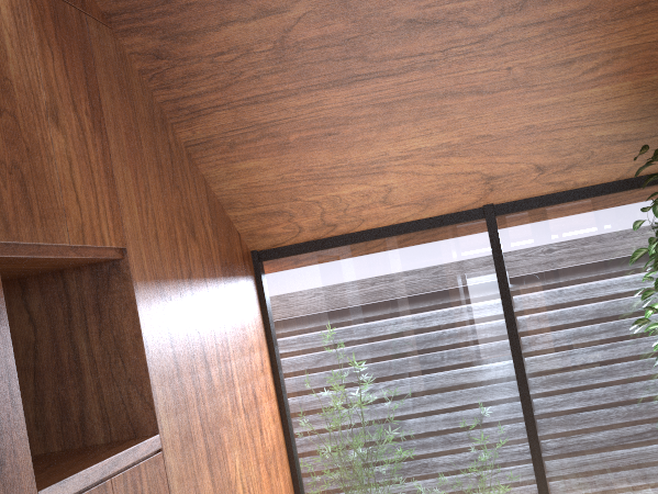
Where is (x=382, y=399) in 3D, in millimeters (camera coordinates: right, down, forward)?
(265, 748, 4779)

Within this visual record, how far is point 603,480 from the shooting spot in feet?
15.0

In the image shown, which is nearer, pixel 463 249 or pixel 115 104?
pixel 115 104

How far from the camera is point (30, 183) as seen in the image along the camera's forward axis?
274cm

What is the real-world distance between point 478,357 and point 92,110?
230cm

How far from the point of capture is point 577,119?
417 centimetres

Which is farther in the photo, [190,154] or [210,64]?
[190,154]

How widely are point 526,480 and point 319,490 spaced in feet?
3.34

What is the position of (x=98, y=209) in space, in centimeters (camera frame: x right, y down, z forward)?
(-74, -12, 317)

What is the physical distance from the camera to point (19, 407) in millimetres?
2459

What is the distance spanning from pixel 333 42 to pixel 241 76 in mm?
399

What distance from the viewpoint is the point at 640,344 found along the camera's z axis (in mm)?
4551

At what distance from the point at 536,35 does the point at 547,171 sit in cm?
89

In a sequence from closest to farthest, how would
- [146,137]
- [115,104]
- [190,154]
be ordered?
[115,104] → [146,137] → [190,154]

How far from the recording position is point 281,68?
12.5 ft

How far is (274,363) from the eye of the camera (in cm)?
485

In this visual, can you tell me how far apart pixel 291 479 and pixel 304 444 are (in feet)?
0.60

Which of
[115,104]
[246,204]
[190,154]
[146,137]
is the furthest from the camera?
[246,204]

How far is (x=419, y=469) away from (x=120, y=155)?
2247 mm

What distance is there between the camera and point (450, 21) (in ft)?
12.0

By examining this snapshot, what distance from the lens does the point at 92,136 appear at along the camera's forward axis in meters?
3.23

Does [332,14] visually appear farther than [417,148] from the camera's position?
No

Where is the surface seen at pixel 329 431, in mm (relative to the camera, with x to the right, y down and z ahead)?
(1, 918, 4828)
